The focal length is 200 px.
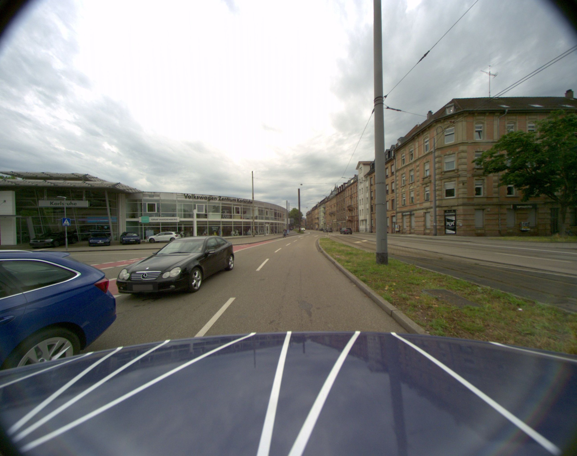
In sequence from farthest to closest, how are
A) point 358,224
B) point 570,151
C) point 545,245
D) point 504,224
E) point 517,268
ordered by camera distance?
point 358,224, point 504,224, point 570,151, point 545,245, point 517,268

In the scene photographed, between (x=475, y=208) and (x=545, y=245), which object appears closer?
(x=545, y=245)

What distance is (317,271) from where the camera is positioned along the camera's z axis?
303 inches

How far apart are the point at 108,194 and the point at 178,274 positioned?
108ft

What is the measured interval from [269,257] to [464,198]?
2703 centimetres

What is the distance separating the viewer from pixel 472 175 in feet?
82.2

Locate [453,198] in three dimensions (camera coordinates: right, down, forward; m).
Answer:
(20.82, -3.97, 25.71)

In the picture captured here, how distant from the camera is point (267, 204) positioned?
4396cm

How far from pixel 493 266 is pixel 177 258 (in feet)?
37.7

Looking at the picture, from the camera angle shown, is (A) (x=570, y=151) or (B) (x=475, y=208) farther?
(B) (x=475, y=208)

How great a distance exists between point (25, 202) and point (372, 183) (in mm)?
57214

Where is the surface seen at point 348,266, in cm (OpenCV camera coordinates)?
(233, 142, 799)

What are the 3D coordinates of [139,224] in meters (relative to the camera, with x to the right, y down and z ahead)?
(-22.12, -0.79, 29.78)

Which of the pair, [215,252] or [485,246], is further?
[485,246]

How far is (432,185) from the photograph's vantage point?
27925mm

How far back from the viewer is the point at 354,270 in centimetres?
727

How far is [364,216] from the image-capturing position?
52.0 m

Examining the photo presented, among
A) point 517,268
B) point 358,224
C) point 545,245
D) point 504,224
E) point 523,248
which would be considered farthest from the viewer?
point 358,224

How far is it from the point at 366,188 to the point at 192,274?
5247cm

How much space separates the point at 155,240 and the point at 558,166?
40.6 metres

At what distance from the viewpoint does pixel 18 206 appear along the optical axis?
958 inches

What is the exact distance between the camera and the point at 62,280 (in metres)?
2.36

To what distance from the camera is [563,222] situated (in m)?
21.9
